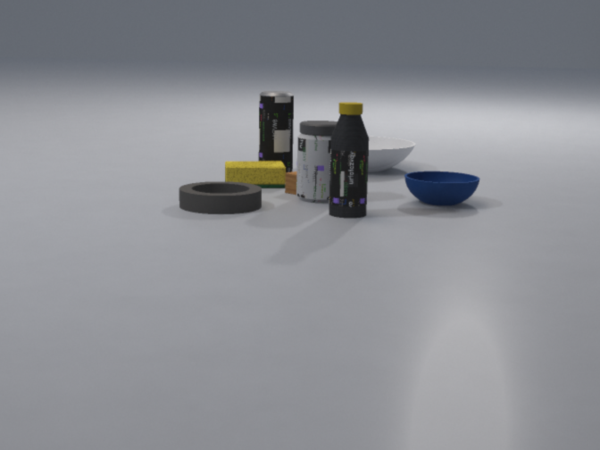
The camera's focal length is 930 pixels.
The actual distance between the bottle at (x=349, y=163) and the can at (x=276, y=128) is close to 0.3 m.
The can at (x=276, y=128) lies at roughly 1.4 m from the camera.
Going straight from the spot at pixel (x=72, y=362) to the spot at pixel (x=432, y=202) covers 0.7 m.
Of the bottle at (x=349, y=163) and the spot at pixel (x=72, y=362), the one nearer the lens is the spot at pixel (x=72, y=362).
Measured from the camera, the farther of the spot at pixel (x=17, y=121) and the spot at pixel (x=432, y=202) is the spot at pixel (x=17, y=121).
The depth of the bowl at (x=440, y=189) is 1.2 m.
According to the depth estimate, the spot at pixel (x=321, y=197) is 1.3 m from the camera.
